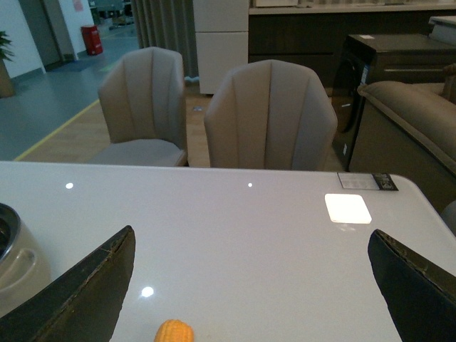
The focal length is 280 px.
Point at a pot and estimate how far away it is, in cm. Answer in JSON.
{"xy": [24, 263], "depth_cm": 38.7}
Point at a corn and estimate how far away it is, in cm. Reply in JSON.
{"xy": [173, 330], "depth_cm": 35.8}
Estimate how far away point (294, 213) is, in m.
0.65
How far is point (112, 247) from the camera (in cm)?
8.5
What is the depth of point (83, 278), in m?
0.07
